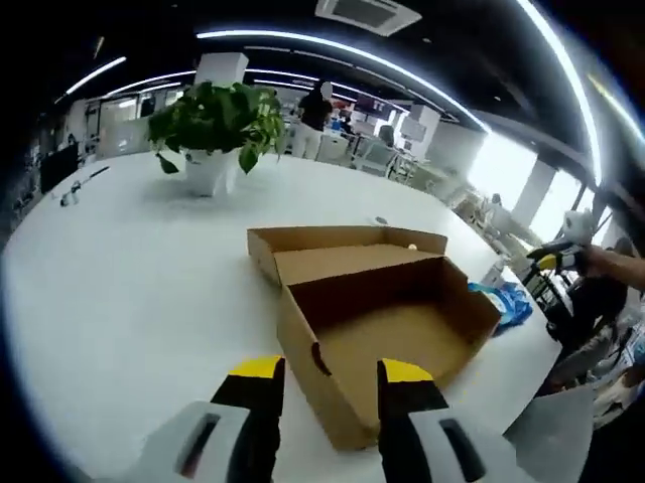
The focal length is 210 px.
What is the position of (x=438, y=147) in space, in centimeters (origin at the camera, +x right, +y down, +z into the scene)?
(280.5, -300.7, 446.0)

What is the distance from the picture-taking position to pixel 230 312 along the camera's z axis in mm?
243

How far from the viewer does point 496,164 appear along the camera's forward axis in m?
3.099

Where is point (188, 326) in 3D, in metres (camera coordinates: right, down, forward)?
(-0.173, 0.078, 0.205)

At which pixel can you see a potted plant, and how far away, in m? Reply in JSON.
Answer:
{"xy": [215, 130], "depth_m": 0.305}

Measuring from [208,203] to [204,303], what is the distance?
290 mm

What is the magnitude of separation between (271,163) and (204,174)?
419 mm

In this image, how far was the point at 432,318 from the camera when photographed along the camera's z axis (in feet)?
1.084

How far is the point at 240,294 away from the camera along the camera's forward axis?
270mm

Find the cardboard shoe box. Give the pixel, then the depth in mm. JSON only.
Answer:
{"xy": [388, 332], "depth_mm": 285}

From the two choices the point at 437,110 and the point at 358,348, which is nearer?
the point at 358,348

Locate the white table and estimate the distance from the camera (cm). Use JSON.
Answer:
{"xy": [151, 272], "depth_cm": 23.7}

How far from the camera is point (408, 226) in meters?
0.627

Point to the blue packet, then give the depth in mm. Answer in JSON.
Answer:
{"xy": [507, 302], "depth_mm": 395}

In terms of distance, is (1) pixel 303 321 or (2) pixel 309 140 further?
(2) pixel 309 140

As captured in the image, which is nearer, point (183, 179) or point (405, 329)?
point (405, 329)

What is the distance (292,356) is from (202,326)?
0.119 metres

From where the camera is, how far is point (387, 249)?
1.288 feet

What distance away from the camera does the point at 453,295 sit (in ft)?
1.064

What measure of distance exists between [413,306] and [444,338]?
0.080 m

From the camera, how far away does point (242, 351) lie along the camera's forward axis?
0.209m
